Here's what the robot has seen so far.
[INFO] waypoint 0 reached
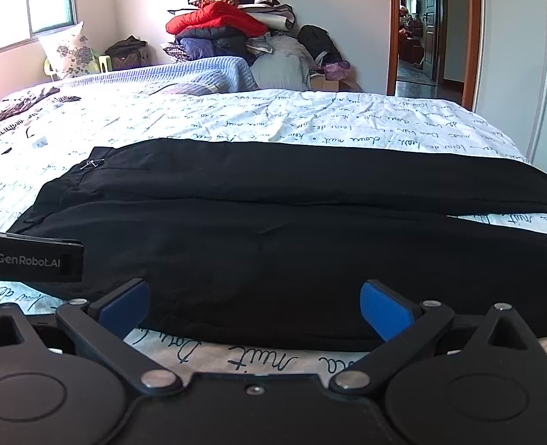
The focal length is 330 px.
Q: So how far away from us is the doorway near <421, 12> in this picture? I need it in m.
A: 3.63 m
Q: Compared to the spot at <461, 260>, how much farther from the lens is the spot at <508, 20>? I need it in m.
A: 0.62 m
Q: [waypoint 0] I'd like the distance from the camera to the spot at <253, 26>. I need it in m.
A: 1.99 m
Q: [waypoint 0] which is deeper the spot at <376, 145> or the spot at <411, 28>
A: the spot at <411, 28>
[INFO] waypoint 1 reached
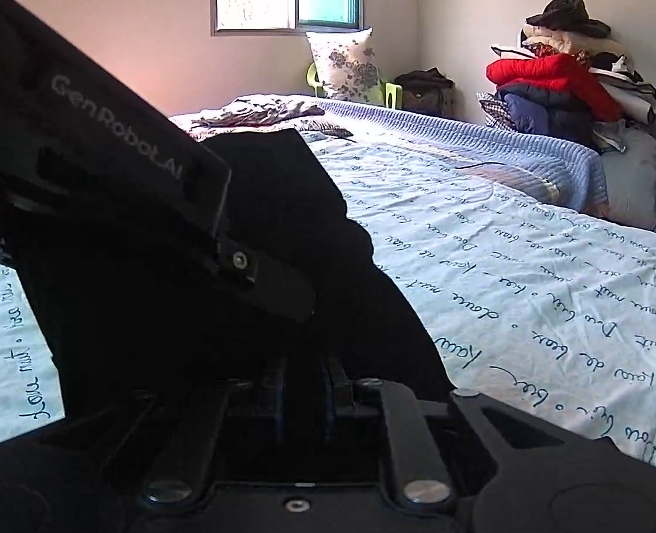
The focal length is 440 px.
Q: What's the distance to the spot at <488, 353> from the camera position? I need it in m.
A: 0.32 m
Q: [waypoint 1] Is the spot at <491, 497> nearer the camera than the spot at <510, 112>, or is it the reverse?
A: the spot at <491, 497>
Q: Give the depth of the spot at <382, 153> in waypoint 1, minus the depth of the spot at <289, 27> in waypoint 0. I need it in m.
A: -1.25 m
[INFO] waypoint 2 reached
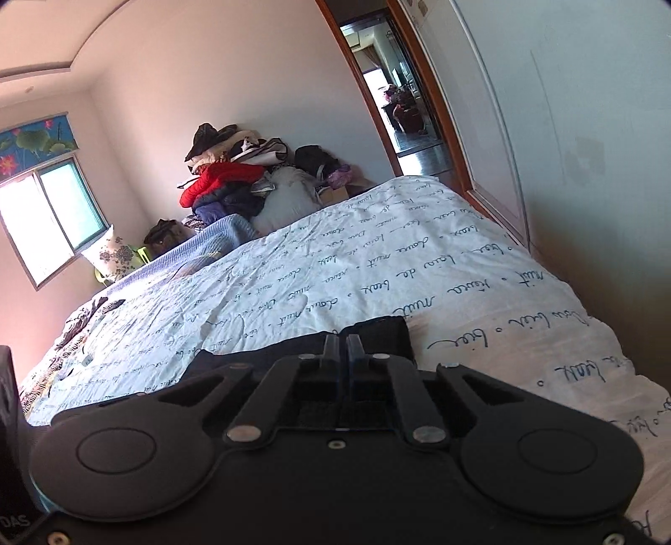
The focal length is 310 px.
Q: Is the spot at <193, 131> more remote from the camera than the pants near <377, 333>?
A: yes
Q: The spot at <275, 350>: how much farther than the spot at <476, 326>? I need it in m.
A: 0.07 m
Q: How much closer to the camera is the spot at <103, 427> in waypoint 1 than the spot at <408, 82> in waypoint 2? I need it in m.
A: 3.84 m
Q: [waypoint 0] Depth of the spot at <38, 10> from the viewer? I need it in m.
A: 1.76 m
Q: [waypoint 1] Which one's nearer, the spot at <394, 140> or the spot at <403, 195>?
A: the spot at <403, 195>
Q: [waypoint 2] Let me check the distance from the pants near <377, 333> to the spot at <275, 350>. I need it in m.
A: 0.11 m
